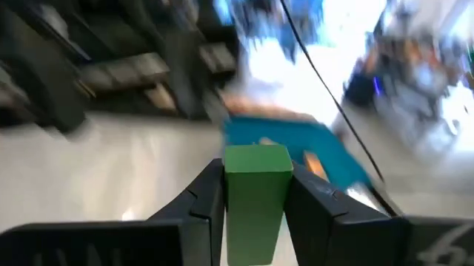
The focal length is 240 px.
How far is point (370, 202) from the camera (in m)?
0.469
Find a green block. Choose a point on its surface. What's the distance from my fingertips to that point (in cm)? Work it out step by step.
Where the fingertips would meet: pixel (258, 172), depth ≈ 10.9 cm
Green block: pixel (257, 163), depth ≈ 9.2 cm
Forward = object depth - fingertip depth = 9.2 - 10.9 = -1.7 cm
Right of the fingertips ≈ -0.2 cm
Down from the fingertips ≈ -0.6 cm
Straight-line distance = sqrt(forward^2 + right^2 + down^2) = sqrt((-1.7)^2 + (-0.2)^2 + (-0.6)^2) = 1.8 cm
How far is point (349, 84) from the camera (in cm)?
325.7
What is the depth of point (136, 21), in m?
0.161
